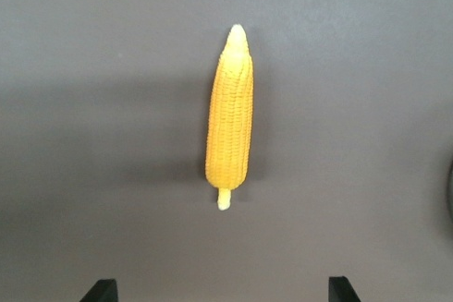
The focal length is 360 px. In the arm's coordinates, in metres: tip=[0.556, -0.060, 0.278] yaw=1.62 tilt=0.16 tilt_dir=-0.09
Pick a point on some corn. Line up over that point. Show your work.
Corn: at (230, 109)
Going straight down, the gripper lands at: (240, 147)
Error right in the picture ≈ -0.010 m
Error up in the picture ≈ 0.043 m
Picture right, in the arm's axes = (cos(yaw), sin(yaw)) = (cos(1.62), sin(1.62)) = (-0.049, 0.999)
Picture up, in the arm's axes = (-sin(yaw), cos(yaw)) = (-0.999, -0.049)
Move = error right × picture right + error up × picture up = -0.010 × (-0.049, 0.999) + 0.043 × (-0.999, -0.049) = (-0.042, -0.012) m
Target = tip + move = (0.556, -0.060) + (-0.042, -0.012) = (0.514, -0.072) m
Distance to move = √((-0.042)² + (-0.012)²) = 0.044 m
Lined up before moving (within 0.02 m)? 0.044 ≥ 0.02, so no
